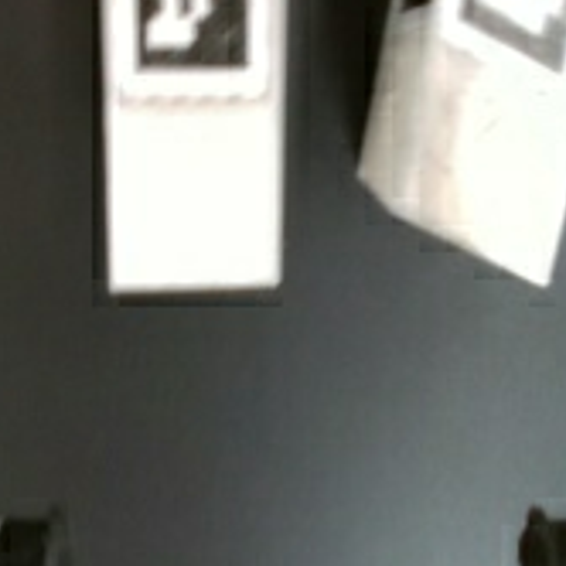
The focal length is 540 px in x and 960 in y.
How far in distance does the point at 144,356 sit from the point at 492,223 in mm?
78

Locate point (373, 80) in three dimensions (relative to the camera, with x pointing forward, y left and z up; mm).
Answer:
(123, -21, 26)

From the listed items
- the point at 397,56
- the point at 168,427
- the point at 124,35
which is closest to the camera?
the point at 124,35

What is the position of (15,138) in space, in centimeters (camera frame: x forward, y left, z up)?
(11.8, 6.0, 1.8)

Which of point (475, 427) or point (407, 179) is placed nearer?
point (407, 179)

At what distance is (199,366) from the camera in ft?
0.422

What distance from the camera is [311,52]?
4.77 inches

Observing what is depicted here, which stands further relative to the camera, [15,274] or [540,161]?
[15,274]

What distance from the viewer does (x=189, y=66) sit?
91 millimetres

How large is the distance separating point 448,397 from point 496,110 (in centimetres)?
5.1

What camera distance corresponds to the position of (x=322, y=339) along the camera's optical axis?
130mm

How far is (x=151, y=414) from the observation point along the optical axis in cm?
12.9

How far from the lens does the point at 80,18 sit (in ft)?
0.381

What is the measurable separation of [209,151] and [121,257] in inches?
0.74

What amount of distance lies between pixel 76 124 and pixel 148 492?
5.2 centimetres

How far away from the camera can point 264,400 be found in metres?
0.131

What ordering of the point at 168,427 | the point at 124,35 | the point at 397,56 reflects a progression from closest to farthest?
the point at 124,35 → the point at 397,56 → the point at 168,427

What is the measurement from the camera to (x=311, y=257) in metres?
0.127

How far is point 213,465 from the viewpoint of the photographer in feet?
0.433

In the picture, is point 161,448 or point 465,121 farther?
point 161,448

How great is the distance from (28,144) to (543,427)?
0.129 metres

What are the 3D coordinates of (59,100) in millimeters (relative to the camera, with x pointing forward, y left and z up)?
(118, 50, 23)
